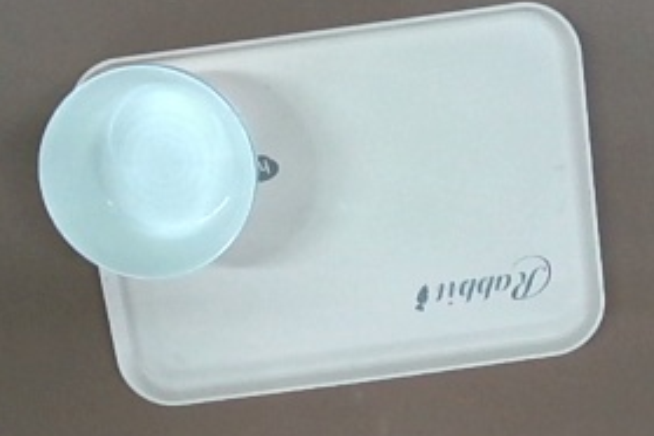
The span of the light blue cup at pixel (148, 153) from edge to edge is 0.120 m.
